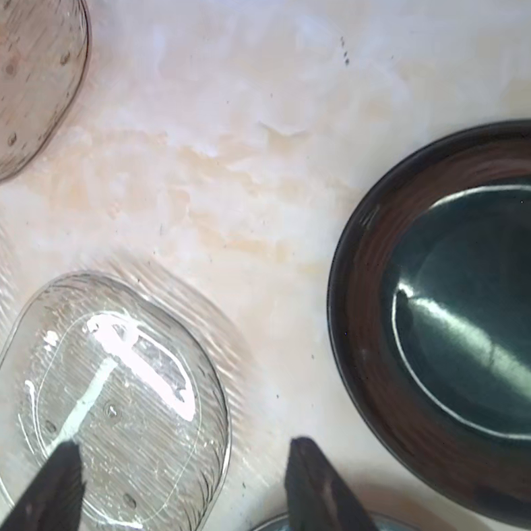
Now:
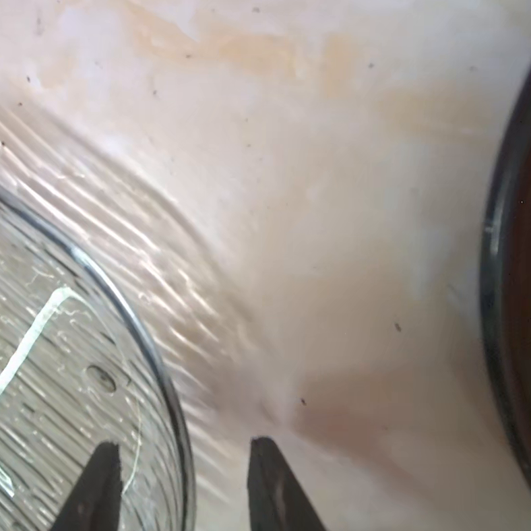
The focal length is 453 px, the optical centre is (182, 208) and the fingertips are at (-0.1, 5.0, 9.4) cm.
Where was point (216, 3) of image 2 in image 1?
[236, 227]
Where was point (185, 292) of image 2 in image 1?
[223, 348]
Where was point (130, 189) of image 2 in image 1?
[199, 300]
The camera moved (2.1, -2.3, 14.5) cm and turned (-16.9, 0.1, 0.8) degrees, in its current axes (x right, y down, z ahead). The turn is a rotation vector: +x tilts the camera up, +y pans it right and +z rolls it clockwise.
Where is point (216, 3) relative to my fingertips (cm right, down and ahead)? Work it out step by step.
Same point in image 1: (236, 227)
Lens distortion: small, but non-square pixels can throw off triangulation
Depth ≈ 9.3 cm
Right of the camera ≈ 0.7 cm
Down from the camera ≈ -4.0 cm
Offset = (right, down, depth) - fingertips = (0.7, -4.0, 9.3) - (-0.1, 5.0, 9.4) = (0.8, -9.0, -0.1) cm
Between the fingers? no
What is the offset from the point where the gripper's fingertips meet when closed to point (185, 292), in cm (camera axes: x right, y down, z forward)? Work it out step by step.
Same point in image 1: (223, 348)
Lens distortion: small, but non-square pixels can throw off triangulation
Depth ≈ 10.8 cm
Right of the camera = (x - centre x) · depth / focal length = (185 - 182) · 10.8 / 453 = 0.1 cm
Down from the camera = (y - centre y) · depth / focal length = (292 - 208) · 10.8 / 453 = 2.0 cm
Offset = (right, down, depth) - fingertips = (0.1, 2.0, 10.8) - (-0.1, 5.0, 9.4) = (0.2, -3.0, 1.4) cm
Between the fingers? no
